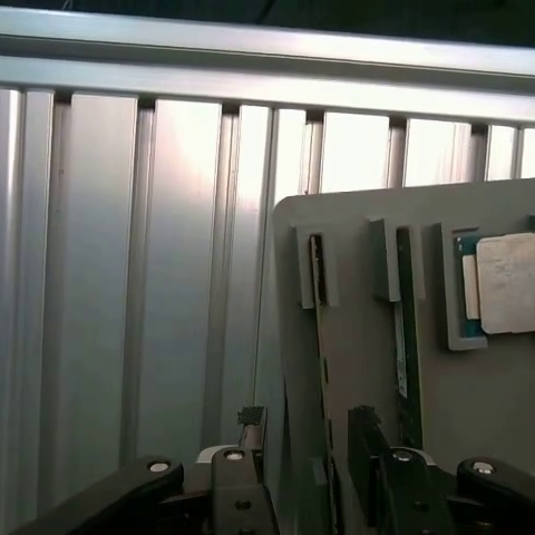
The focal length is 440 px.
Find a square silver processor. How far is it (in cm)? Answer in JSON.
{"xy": [521, 266], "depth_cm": 19.1}
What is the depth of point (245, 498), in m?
0.083
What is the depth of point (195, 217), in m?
0.208
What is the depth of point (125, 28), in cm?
20.3
